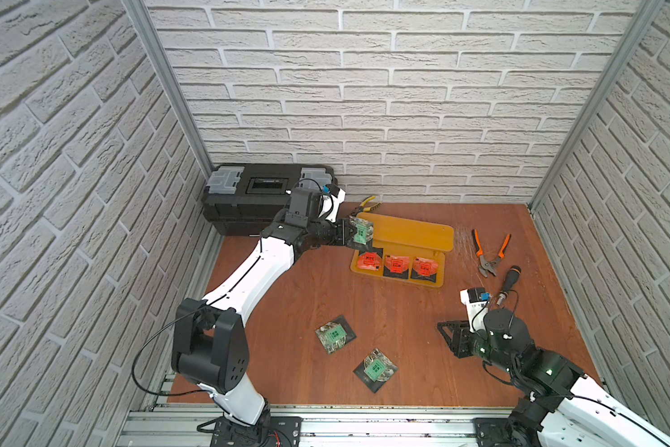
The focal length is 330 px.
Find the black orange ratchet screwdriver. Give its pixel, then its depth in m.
(515, 270), 1.013 m
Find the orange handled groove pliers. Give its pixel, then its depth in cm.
(485, 267), 104.7 cm
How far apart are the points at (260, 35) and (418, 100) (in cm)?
45.5
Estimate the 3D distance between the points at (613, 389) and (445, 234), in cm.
60.3
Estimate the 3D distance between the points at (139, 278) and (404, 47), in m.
0.884
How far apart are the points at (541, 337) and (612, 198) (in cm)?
42.8
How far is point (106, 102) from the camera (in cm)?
68.7
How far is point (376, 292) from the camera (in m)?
0.998
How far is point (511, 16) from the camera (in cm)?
79.2
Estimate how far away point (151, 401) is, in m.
0.839
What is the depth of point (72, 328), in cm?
61.7
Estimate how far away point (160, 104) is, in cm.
89.1
